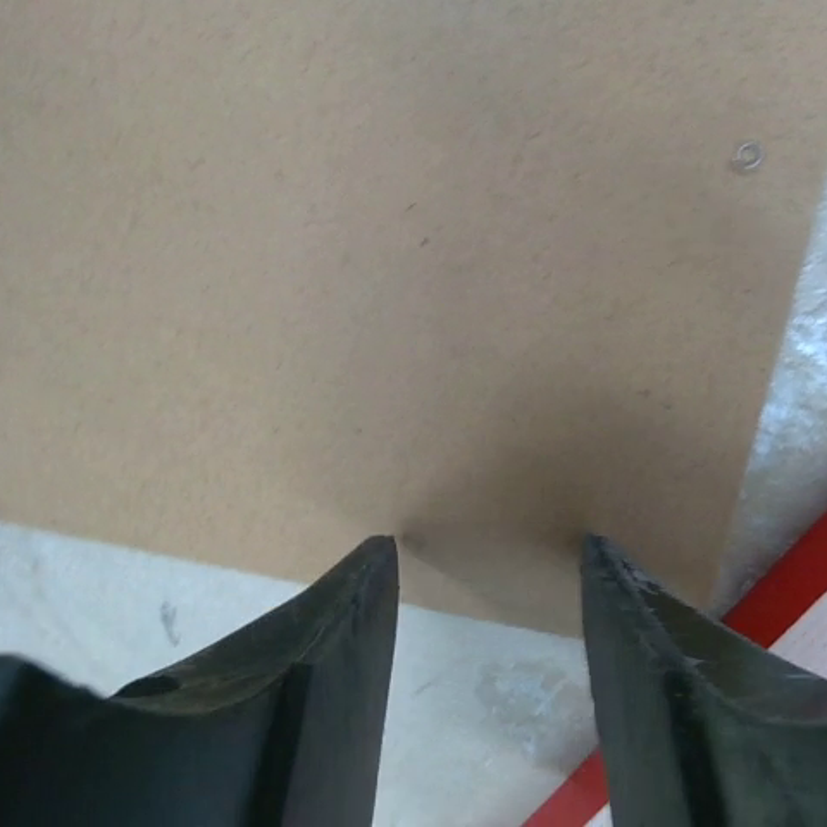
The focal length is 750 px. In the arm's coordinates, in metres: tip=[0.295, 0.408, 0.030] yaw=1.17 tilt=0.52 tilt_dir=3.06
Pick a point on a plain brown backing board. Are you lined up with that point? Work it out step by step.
Plain brown backing board: pixel (269, 279)
Where the gripper would land: (498, 534)
Error right in the image ≈ -0.044 m
Error up in the image ≈ 0.053 m
Image right, in the arm's axes = (cos(yaw), sin(yaw)) = (cos(1.17), sin(1.17)) = (0.390, 0.921)
Image up, in the arm's axes = (-sin(yaw), cos(yaw)) = (-0.921, 0.390)
Move = error right · image right + error up · image up = -0.044 · (0.390, 0.921) + 0.053 · (-0.921, 0.390) = (-0.066, -0.020) m
Goal = tip + move = (0.295, 0.408) + (-0.066, -0.020) = (0.229, 0.388) m
Distance to move = √((-0.066)² + (-0.020)²) = 0.069 m
Lined up (within 0.02 m)? 0.069 ≥ 0.02, so no
